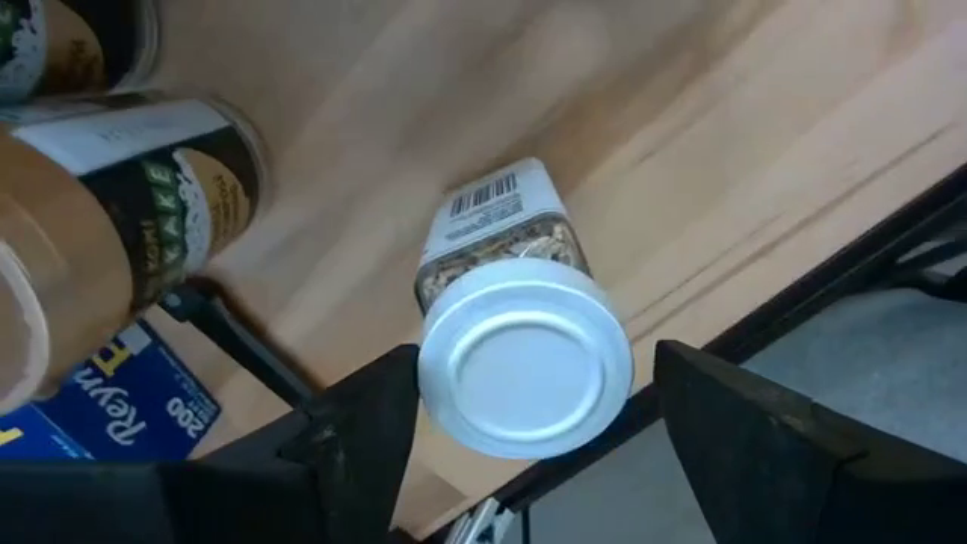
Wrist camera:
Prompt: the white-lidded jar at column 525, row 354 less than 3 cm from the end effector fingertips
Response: Yes.

